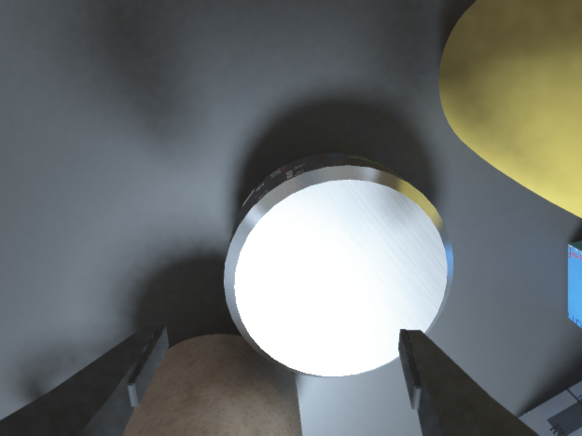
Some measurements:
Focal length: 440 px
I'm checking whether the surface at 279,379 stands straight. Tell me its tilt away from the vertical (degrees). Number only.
1

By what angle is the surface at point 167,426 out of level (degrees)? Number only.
90

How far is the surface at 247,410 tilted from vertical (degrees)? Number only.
1

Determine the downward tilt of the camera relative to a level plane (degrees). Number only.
72

